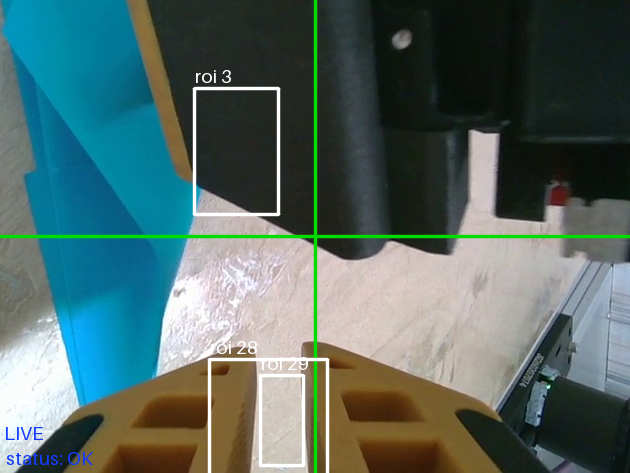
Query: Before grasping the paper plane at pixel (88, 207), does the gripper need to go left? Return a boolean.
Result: True
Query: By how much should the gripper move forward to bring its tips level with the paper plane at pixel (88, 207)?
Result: About 2.7 centimetres
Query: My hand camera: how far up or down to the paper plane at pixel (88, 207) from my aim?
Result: Up: 2.4 centimetres
